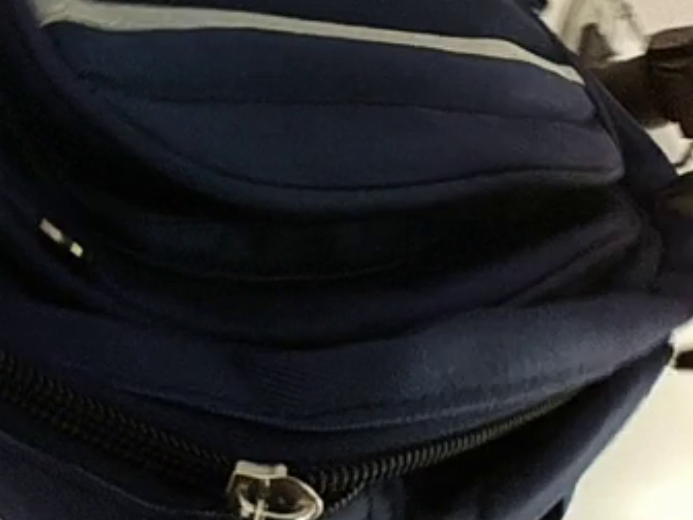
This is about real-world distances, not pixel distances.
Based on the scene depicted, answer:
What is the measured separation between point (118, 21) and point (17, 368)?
2.60 inches

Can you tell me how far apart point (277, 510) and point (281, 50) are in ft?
0.29

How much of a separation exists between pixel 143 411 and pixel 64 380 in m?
0.01

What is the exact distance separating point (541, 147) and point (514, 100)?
0.045 ft

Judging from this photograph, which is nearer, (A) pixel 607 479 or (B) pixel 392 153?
(B) pixel 392 153

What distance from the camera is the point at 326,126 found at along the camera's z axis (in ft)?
0.45

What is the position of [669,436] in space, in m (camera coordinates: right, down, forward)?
(0.303, 0.167, 0.601)

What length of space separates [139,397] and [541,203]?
4.04 inches

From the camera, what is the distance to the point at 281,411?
0.11 m

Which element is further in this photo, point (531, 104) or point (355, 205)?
point (531, 104)

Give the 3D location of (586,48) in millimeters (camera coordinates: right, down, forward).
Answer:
(222, -187, 596)

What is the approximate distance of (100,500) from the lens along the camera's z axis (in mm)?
113

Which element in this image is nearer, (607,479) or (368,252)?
(368,252)

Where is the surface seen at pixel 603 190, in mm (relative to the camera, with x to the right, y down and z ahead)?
(67, -17, 175)

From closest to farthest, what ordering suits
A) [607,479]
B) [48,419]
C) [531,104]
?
[48,419] < [531,104] < [607,479]

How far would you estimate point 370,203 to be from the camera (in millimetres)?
132

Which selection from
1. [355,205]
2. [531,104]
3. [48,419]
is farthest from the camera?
[531,104]

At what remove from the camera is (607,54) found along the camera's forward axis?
24.09 inches

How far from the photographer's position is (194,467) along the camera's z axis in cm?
10.7

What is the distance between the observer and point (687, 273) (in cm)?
18.1

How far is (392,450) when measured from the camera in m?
0.12

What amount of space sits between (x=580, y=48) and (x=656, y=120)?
0.12 m

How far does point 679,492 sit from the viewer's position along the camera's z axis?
611 mm
